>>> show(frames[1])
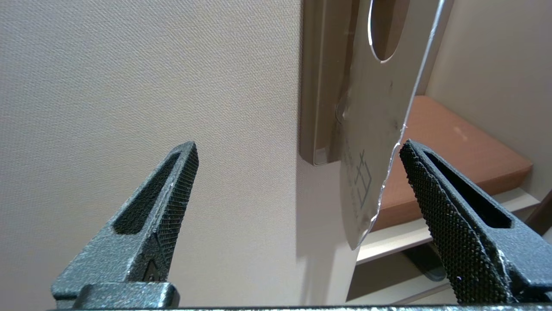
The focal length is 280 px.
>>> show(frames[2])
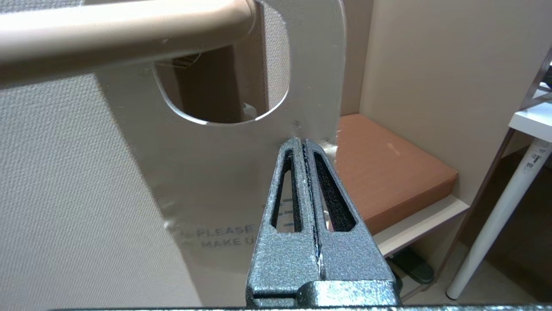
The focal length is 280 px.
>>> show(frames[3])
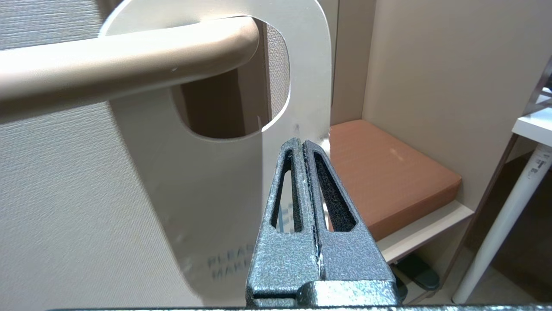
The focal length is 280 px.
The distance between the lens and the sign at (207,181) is 11.9cm.
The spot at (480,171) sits 72.8cm from the camera.
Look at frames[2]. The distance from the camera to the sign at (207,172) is 12.4cm.
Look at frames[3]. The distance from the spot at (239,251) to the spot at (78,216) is 10.8cm.
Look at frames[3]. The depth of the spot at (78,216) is 17.6cm.
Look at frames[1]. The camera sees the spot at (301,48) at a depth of 20.0cm.
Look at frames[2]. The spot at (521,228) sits 119.4cm from the camera.
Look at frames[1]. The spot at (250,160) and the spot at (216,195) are 4.5cm apart.
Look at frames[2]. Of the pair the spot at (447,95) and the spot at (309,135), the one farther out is the spot at (447,95).
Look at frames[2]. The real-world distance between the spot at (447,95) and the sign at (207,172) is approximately 80.8cm.
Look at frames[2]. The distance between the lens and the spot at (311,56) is 10.4cm.
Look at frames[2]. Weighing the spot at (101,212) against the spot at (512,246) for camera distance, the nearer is the spot at (101,212).
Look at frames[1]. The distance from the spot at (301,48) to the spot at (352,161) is 9.2cm.
